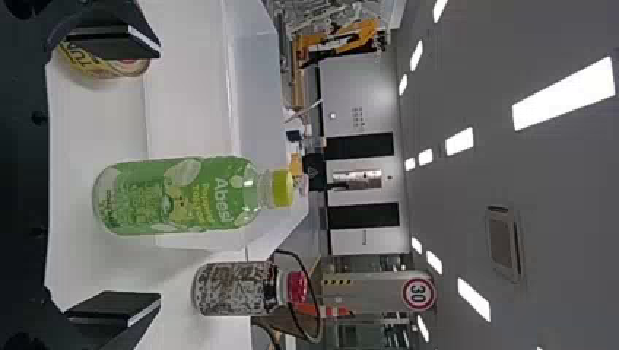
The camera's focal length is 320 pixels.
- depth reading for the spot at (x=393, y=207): 22.7 feet.
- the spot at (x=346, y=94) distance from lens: 22.2 feet.
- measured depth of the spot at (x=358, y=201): 22.7 feet.
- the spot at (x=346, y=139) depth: 22.1 feet.
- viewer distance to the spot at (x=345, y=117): 22.1 feet.
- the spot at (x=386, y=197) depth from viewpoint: 22.6 feet.
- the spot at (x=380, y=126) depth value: 22.1 feet.
